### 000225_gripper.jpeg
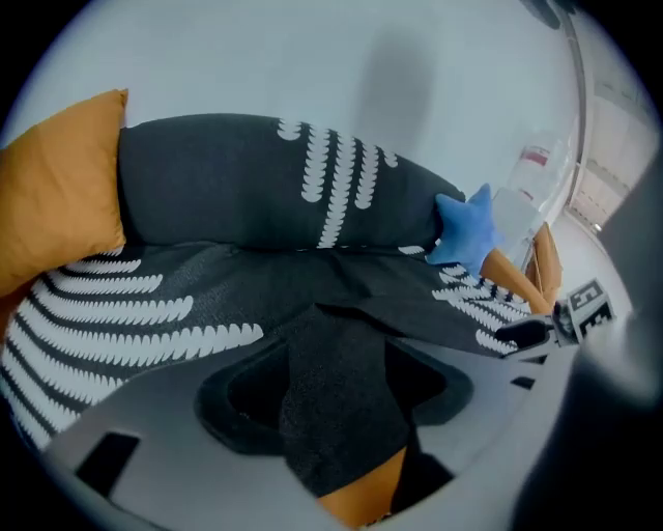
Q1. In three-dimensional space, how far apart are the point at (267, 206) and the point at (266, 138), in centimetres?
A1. 13.6

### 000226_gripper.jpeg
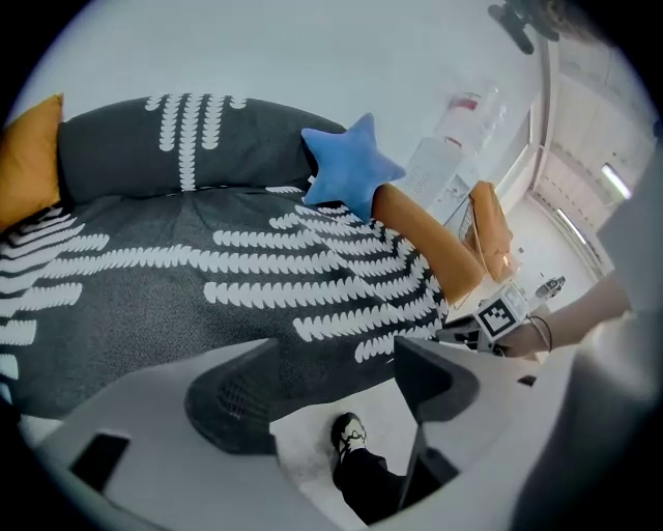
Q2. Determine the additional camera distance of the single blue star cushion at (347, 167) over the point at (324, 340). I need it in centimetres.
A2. 20.2

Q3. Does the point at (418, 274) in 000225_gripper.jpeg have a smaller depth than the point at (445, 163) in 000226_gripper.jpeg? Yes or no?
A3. Yes.

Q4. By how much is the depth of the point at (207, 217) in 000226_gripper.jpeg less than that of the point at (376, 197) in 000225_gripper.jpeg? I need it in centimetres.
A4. 10.2

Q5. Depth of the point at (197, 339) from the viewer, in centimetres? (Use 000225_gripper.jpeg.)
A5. 14.9

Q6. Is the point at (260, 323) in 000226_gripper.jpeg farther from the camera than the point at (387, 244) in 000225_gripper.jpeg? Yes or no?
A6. No.

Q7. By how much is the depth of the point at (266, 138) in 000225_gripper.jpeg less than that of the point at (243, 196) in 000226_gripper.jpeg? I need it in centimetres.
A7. 14.0

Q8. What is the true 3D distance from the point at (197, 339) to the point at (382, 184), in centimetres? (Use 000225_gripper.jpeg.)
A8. 47.2

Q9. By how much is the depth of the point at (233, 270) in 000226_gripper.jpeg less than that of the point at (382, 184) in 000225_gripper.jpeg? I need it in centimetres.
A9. 14.5

